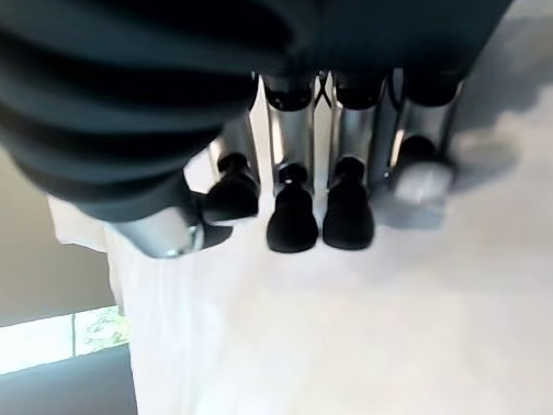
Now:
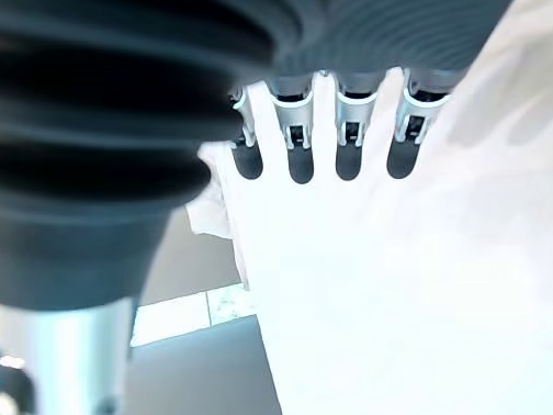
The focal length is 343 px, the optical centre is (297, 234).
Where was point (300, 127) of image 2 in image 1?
moved
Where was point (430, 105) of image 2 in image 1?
moved
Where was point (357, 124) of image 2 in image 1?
moved
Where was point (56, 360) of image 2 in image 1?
moved
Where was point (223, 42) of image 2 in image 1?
on the gripper
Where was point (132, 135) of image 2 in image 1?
on the gripper
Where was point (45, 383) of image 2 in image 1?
moved
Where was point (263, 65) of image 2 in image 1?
on the gripper
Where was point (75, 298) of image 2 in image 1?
on the gripper
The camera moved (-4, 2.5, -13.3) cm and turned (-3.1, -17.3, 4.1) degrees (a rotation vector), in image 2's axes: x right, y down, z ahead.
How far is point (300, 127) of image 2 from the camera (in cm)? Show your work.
Same point in image 1: it moved, so can't triangulate
Depth ≈ 15.9 cm
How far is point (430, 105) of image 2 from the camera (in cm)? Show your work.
Same point in image 1: it moved, so can't triangulate
Depth ≈ 13.0 cm
